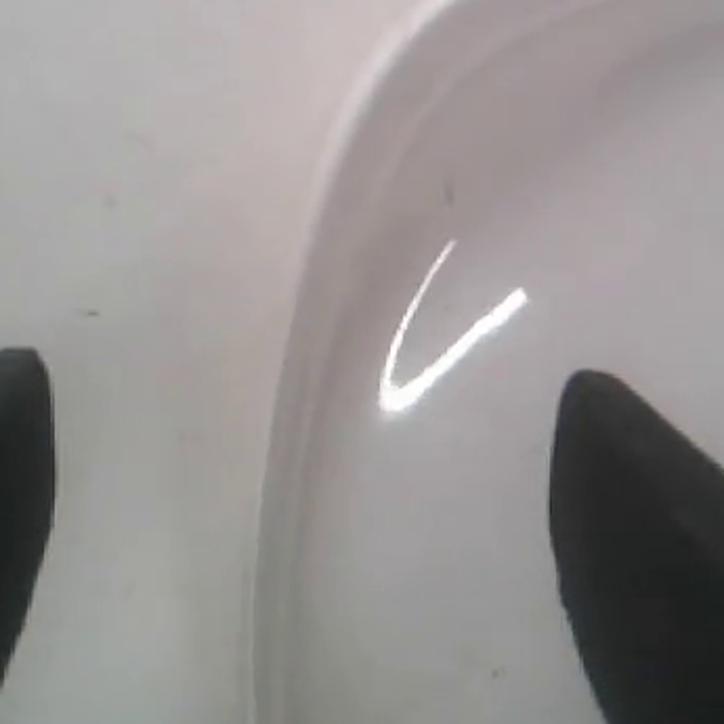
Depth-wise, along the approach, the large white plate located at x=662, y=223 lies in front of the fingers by 0.104 m.
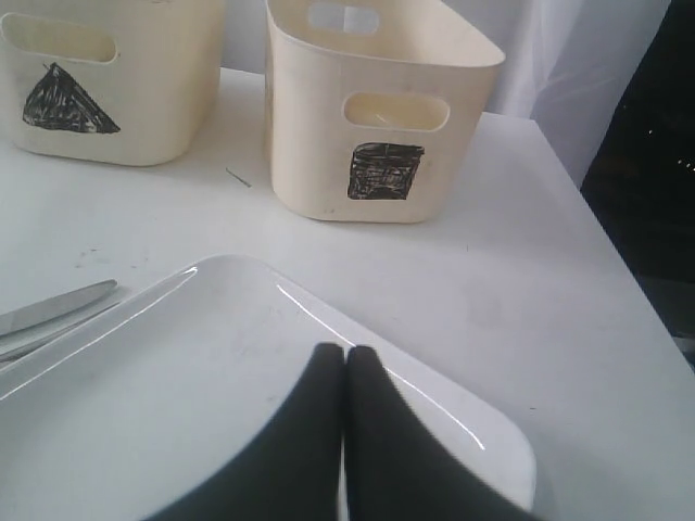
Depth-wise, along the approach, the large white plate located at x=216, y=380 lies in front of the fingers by 0.145 m.
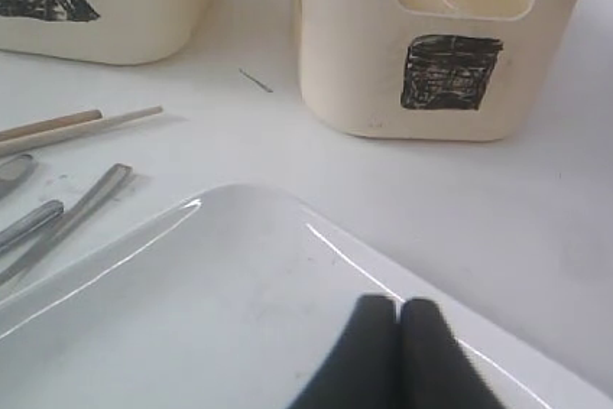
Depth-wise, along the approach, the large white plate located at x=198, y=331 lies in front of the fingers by 0.152 m.
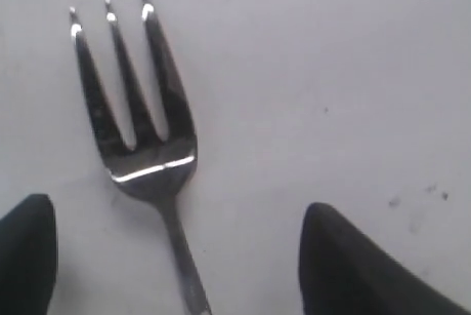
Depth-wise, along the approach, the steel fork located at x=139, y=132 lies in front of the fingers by 0.022 m.
